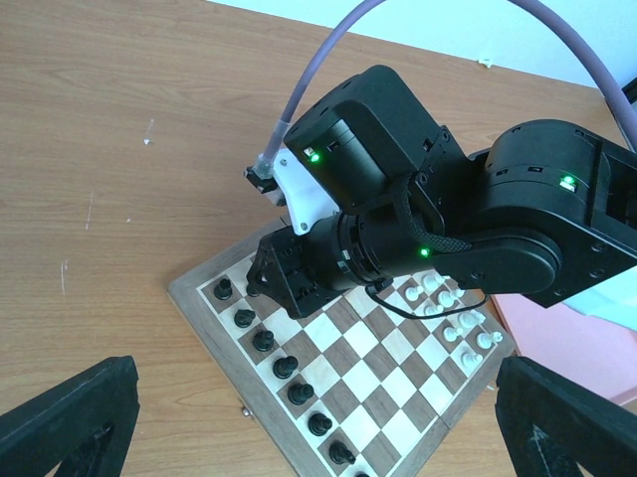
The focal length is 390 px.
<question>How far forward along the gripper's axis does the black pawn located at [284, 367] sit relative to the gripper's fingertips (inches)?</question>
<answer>Still 7.7 inches.</answer>
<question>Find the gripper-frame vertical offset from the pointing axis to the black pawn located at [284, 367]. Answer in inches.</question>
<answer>Shift 7.0 inches down.</answer>
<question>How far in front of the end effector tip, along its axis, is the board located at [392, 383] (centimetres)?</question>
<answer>About 22.8 centimetres along the axis.</answer>
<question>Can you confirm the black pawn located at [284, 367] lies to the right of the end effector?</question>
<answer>No</answer>
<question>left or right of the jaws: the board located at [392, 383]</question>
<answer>Right, I think.</answer>
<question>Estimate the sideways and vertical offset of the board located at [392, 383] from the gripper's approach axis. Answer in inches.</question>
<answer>It's 3.1 inches right and 9.0 inches down in the gripper's frame.</answer>
